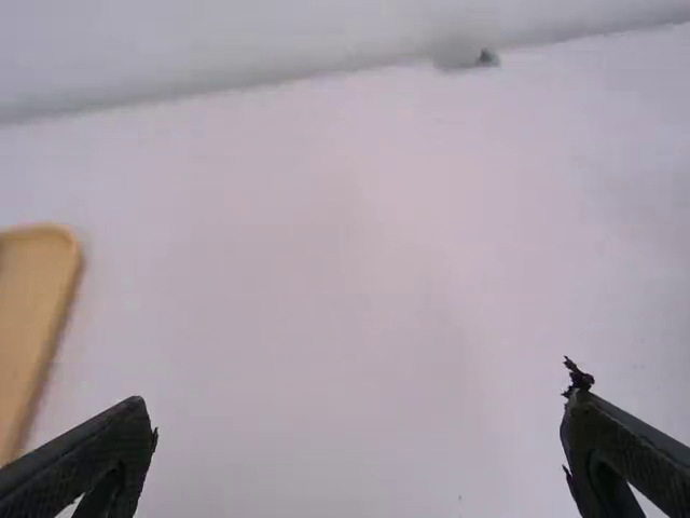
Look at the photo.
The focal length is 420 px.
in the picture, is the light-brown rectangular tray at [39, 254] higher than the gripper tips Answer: Yes.
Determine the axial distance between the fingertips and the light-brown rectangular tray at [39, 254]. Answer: Something like 18 centimetres.
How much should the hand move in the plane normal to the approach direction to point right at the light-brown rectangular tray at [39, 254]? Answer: Shift 21 centimetres left and 4 centimetres down.
